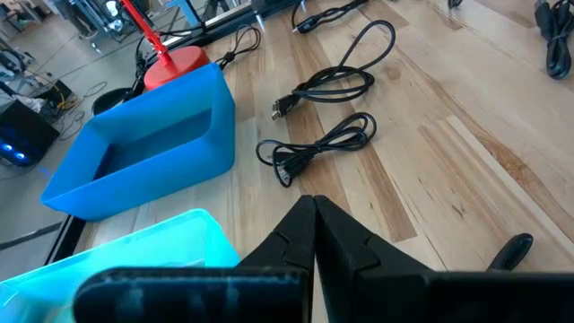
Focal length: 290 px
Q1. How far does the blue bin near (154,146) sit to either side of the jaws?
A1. Should be 23.6 cm to the left.

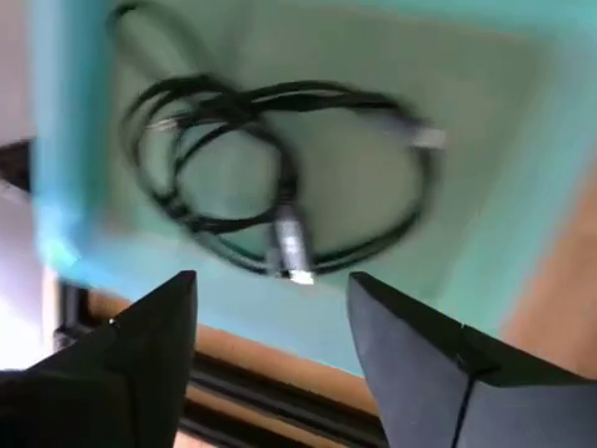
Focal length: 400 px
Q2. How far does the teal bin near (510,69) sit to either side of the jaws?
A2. Should be 12.7 cm to the right.

